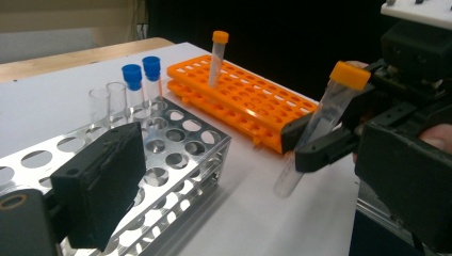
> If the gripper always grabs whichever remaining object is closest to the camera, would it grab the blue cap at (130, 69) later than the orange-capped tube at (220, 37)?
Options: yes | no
no
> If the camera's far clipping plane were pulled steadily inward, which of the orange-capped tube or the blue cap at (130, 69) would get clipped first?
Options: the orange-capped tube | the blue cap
the orange-capped tube
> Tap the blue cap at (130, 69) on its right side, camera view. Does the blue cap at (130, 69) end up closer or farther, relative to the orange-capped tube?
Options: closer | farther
farther
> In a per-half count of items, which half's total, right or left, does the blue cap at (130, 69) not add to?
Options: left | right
right
